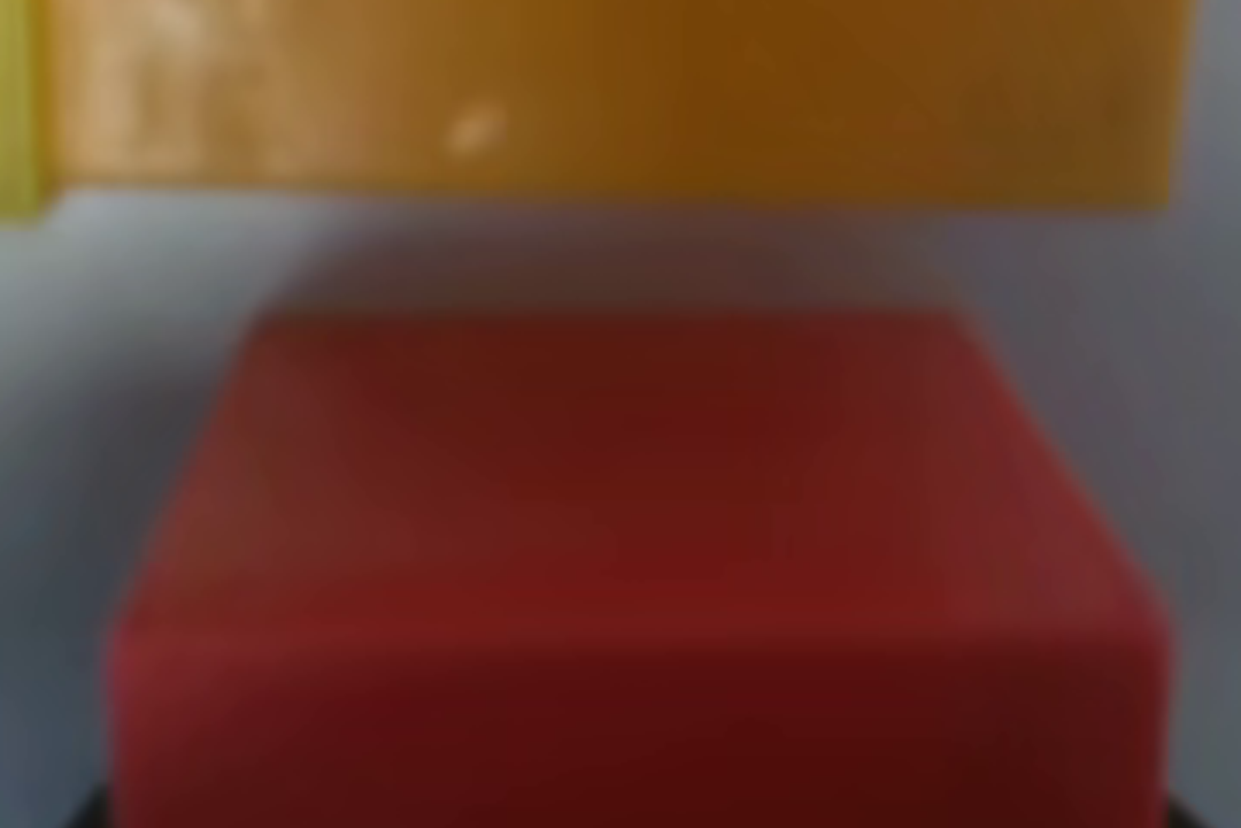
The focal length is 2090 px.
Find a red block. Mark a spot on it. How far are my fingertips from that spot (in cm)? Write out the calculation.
Where the fingertips would meet: pixel (557, 812), depth ≈ 12.0 cm
Red block: pixel (639, 702), depth ≈ 8.3 cm
Ahead = object depth - fingertip depth = 8.3 - 12.0 = -3.7 cm
Right of the fingertips ≈ 0.2 cm
Down from the fingertips ≈ -1.4 cm
Distance = sqrt(ahead^2 + right^2 + down^2) = sqrt((-3.7)^2 + 0.2^2 + (-1.4)^2) = 4.0 cm
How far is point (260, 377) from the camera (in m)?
0.106
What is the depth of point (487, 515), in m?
0.091
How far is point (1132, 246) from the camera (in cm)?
10.9
